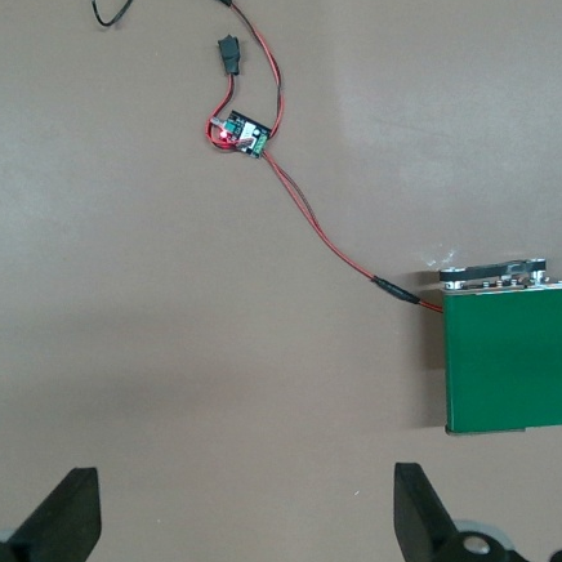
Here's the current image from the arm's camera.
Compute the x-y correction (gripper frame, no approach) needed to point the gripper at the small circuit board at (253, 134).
Left 2.1 centimetres; up 19.5 centimetres.

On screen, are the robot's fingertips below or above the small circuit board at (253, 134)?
Below.

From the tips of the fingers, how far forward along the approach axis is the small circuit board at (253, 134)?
Approximately 40.1 centimetres.

